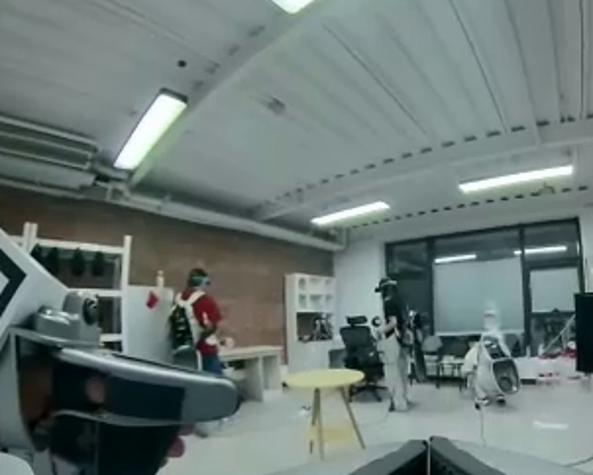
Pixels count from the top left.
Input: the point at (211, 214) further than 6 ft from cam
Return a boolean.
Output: true
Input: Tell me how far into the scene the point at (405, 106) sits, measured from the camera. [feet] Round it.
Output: The distance between the camera and the point at (405, 106) comes out to 8 ft.
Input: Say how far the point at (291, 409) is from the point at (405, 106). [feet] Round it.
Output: The point at (291, 409) and the point at (405, 106) sit about 12 ft from each other.
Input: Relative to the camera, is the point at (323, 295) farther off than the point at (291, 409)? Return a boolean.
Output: true
